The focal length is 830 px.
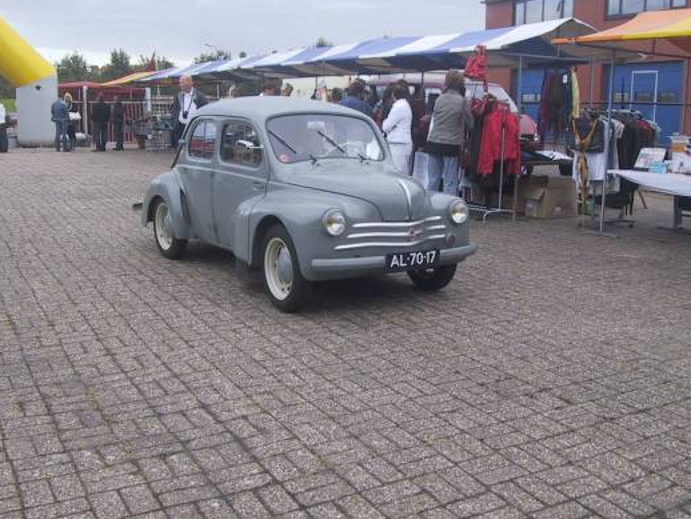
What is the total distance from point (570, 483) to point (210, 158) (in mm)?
5422

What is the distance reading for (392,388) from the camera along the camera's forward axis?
5.10m

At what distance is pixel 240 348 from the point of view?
589 centimetres

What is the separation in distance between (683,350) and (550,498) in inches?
107

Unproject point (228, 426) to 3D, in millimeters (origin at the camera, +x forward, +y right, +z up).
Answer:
(4526, -637, -910)

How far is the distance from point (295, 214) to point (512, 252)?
13.2 feet

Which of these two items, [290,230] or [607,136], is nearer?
[290,230]

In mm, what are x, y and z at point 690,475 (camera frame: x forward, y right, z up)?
(3975, 1663, -1042)

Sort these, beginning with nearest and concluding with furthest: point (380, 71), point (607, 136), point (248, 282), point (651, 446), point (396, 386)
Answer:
1. point (651, 446)
2. point (396, 386)
3. point (248, 282)
4. point (607, 136)
5. point (380, 71)

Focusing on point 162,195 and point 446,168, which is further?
point 446,168

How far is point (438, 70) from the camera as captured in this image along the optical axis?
1698 centimetres

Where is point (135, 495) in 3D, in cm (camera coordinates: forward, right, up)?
(374, -95, -106)

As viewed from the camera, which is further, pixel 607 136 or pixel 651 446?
pixel 607 136

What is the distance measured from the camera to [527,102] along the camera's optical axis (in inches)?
1258

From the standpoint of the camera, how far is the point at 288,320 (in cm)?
665

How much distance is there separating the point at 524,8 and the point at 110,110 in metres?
18.9

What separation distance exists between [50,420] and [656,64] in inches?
1132

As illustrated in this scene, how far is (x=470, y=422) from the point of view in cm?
459

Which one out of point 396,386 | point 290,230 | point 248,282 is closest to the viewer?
point 396,386

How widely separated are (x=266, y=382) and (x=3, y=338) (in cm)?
222

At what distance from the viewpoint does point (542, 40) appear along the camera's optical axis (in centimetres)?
1311

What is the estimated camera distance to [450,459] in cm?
412

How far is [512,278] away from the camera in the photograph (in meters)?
8.43
